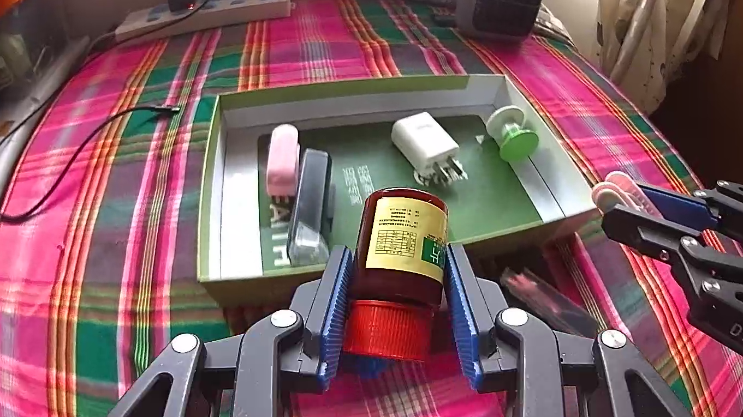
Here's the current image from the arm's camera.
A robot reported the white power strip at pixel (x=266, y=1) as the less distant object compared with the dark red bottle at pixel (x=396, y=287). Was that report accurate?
no
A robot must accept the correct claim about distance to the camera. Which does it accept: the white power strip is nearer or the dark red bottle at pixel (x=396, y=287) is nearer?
the dark red bottle is nearer
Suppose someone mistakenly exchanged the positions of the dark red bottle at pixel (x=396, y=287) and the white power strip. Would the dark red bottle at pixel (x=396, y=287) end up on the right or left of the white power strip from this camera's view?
left
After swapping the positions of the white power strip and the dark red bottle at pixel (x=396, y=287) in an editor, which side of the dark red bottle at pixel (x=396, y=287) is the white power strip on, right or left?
right
